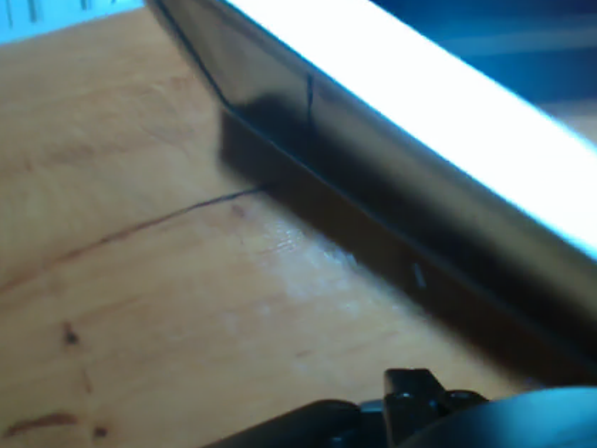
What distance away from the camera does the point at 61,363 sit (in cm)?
49.2

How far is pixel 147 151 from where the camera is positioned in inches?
19.93

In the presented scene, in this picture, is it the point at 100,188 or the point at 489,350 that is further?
the point at 100,188

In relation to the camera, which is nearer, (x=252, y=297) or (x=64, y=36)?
(x=252, y=297)

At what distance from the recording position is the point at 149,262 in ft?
1.619

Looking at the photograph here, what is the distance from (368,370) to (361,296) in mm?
53

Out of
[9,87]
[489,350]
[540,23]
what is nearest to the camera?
[540,23]

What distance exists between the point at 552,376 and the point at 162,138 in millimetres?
336

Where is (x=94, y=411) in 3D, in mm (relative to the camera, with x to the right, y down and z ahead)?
(-154, 142, 484)

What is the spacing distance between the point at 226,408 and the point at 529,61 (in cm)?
33.9

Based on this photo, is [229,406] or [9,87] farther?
[9,87]

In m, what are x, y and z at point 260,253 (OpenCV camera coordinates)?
(-0.028, 0.023, 0.483)

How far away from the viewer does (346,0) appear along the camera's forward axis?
0.862 ft

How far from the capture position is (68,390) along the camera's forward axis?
1.602ft

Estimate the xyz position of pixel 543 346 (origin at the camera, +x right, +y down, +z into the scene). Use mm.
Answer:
(171, 85, 448)

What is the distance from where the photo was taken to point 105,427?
1.578ft

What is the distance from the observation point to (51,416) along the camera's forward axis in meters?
0.487

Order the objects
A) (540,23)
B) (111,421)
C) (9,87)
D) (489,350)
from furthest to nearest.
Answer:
(9,87)
(111,421)
(489,350)
(540,23)

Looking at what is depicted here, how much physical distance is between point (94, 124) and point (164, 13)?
0.189m

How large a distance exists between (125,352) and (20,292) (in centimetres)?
9.8

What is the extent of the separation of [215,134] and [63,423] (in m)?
0.248

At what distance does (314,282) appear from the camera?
18.69 inches

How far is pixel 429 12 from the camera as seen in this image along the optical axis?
16.99 inches
